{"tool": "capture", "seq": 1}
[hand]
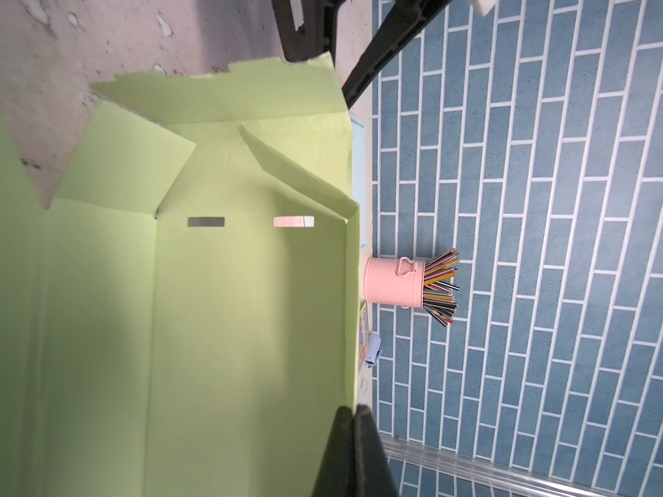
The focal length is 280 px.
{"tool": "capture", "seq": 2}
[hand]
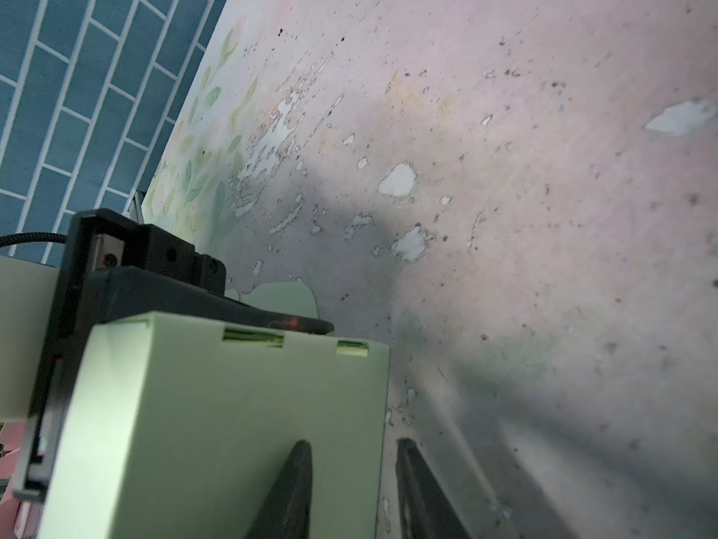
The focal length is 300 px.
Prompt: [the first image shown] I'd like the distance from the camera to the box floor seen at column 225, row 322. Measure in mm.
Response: 134

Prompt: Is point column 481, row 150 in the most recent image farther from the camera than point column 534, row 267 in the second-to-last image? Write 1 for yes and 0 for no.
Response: 0

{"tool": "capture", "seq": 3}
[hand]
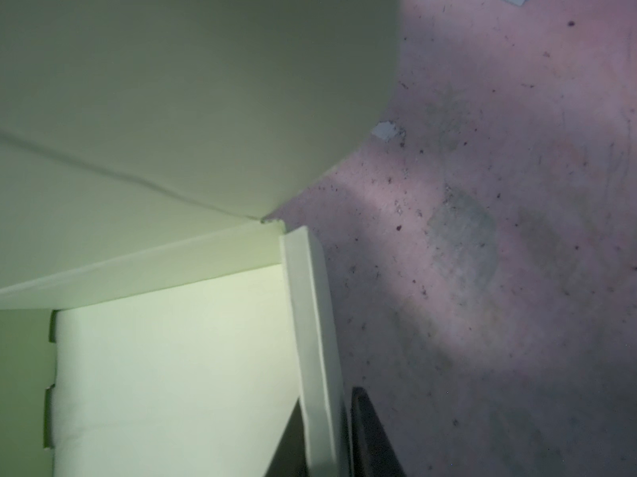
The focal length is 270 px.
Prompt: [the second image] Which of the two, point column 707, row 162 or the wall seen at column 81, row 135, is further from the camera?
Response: wall seen at column 81, row 135

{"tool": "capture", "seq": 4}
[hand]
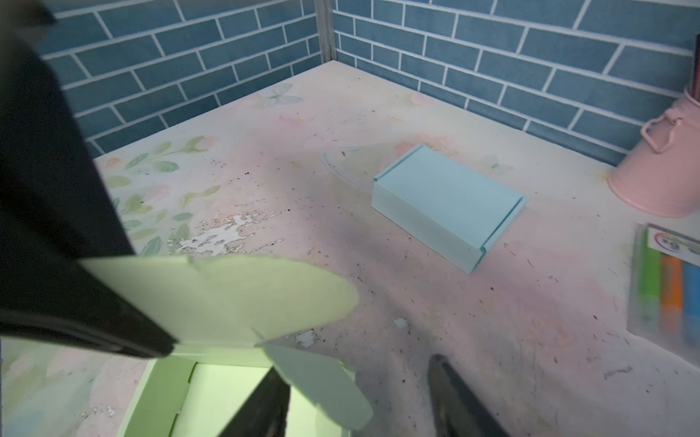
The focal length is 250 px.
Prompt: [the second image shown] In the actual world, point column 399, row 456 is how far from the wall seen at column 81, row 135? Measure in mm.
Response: 659

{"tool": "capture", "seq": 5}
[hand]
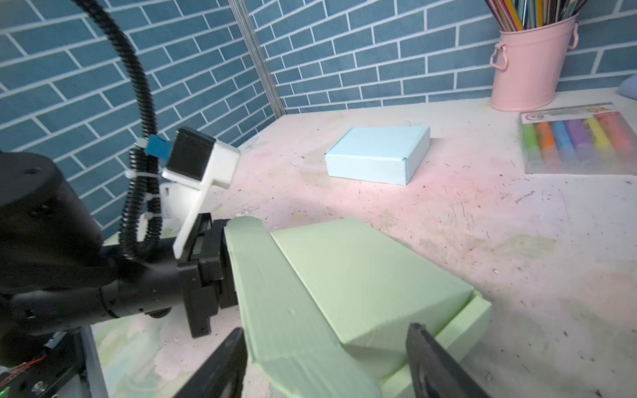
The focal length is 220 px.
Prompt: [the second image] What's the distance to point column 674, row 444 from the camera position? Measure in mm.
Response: 81

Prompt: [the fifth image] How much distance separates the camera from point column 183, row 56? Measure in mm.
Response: 648

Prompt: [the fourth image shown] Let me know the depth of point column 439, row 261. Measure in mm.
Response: 290

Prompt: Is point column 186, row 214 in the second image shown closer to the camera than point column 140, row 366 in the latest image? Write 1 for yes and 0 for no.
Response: 0

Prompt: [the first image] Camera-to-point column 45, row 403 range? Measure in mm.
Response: 110

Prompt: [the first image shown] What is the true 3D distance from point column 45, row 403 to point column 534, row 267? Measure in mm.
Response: 670

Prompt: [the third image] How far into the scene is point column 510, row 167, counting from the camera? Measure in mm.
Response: 126

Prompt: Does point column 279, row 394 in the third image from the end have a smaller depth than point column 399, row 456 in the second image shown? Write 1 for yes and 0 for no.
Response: 0

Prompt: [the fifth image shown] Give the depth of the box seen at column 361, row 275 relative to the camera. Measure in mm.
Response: 163

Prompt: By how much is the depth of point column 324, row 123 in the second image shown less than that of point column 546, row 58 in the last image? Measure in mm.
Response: 130

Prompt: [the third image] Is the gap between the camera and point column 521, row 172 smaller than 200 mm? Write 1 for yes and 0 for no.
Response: 1

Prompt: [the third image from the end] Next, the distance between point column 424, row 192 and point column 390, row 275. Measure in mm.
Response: 42

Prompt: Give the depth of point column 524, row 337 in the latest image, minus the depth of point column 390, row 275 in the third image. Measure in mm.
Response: 50

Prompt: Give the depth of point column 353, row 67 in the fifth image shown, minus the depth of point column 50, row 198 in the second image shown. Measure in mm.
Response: 147

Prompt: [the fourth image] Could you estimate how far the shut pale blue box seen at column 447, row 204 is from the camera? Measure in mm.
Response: 287

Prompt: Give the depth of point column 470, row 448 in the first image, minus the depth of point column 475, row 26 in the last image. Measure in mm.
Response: 218

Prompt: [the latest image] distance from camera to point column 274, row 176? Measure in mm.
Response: 506

